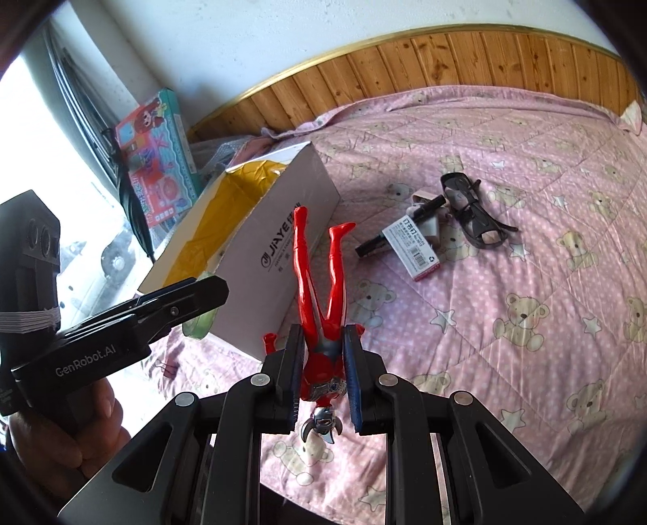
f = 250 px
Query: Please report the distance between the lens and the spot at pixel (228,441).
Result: 5.1 cm
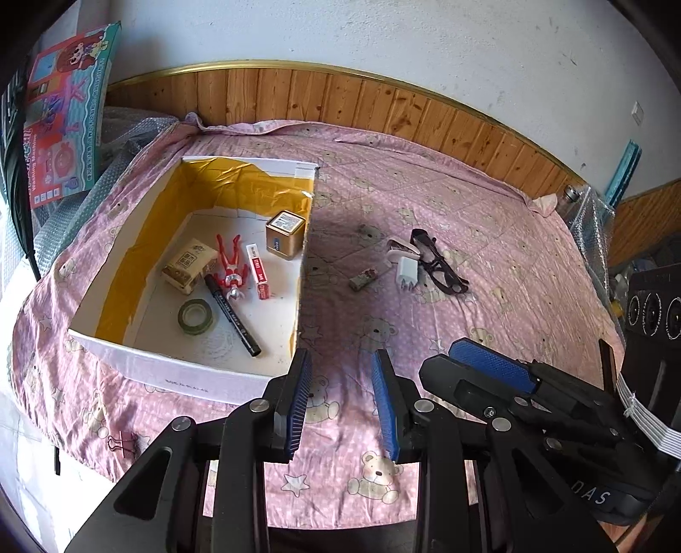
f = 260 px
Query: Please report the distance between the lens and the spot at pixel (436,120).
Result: 59.6 cm
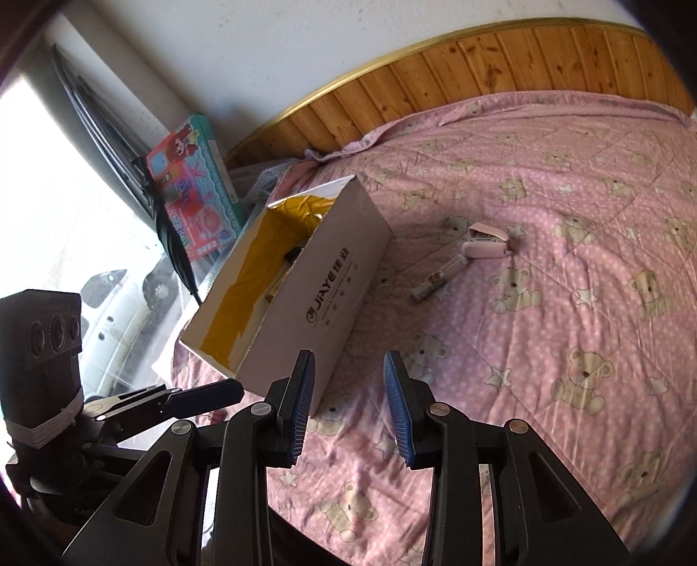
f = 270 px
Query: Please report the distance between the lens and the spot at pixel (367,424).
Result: 25.8 cm
